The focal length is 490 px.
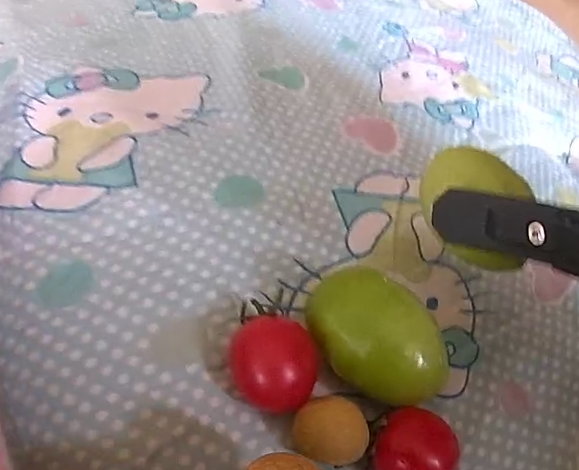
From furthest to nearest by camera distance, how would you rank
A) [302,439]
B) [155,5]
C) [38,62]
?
[155,5] → [38,62] → [302,439]

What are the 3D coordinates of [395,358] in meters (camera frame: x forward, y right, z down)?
(0.152, 0.034, 0.038)

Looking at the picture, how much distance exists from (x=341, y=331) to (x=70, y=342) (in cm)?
9.0

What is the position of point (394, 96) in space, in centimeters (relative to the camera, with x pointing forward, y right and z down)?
(29.6, 6.3, -8.8)

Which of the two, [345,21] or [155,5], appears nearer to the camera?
[155,5]

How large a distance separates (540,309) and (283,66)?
0.646ft

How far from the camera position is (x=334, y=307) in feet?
0.535

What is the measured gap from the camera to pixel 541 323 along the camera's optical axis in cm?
20.3

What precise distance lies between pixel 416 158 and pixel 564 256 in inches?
5.77

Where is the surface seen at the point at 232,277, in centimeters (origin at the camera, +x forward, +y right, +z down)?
(18.3, -2.1, 1.6)

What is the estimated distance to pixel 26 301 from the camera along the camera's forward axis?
15.7 centimetres

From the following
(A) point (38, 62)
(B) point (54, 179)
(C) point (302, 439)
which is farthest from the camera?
(A) point (38, 62)

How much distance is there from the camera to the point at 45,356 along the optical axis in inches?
5.73

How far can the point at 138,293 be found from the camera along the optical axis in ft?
0.554

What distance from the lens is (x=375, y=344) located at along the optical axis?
15.3cm

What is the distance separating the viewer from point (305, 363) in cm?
14.9

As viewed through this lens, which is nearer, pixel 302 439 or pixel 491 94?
pixel 302 439

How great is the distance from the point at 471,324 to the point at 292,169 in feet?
0.348

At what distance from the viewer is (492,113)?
0.315 metres

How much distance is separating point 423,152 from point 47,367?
213mm

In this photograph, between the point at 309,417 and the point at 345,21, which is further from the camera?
the point at 345,21

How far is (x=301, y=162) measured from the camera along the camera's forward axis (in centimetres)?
23.5

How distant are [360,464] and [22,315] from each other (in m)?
0.127
